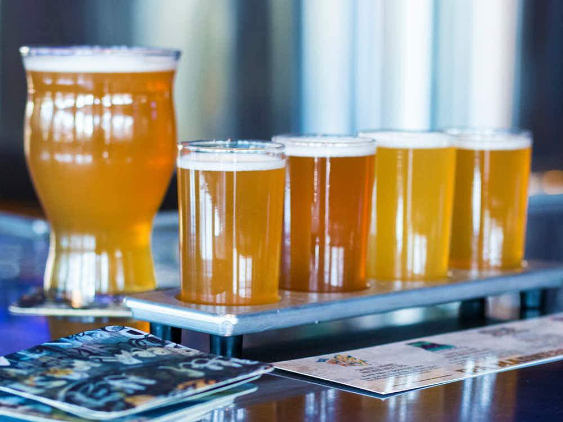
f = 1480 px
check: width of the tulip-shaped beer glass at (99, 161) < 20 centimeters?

yes

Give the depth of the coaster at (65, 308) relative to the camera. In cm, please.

87.2 centimeters

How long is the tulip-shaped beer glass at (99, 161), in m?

0.150 meters

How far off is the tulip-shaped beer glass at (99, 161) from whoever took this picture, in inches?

34.1 inches

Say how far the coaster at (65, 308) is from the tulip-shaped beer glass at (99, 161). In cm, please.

8.9 centimeters

